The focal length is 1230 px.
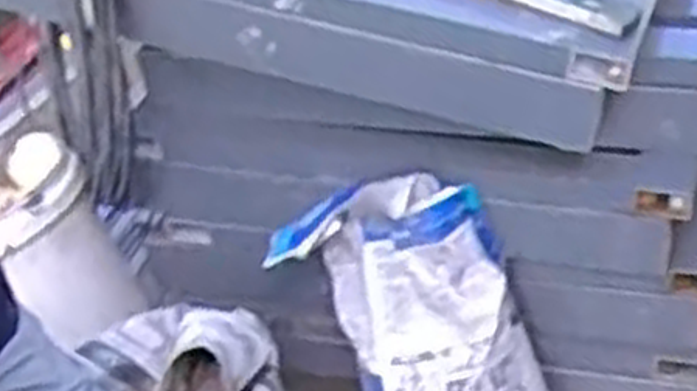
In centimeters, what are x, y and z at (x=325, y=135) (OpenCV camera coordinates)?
(-3.2, -8.6, 176.7)

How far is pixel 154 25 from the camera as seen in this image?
169.3 cm

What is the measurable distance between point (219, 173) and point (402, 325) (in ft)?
1.186

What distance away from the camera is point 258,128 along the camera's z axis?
1.776 meters

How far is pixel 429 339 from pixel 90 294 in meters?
0.500

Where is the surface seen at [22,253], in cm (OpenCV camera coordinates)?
(-44.8, 8.0, 174.1)

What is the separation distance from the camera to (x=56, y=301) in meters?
1.767

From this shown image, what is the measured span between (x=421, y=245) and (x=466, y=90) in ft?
0.704

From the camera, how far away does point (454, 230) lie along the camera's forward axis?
163.5 centimetres

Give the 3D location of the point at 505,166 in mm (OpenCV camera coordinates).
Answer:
(215, -40, 1678)

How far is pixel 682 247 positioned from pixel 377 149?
447 mm

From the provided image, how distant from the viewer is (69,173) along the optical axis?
1.809 meters

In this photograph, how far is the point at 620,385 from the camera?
5.901ft

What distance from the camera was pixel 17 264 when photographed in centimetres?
173.0

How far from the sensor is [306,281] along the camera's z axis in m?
1.885

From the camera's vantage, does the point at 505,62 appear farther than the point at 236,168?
No

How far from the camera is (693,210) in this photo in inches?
64.35

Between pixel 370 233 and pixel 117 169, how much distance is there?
374 mm

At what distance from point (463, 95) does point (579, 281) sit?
1.065 feet
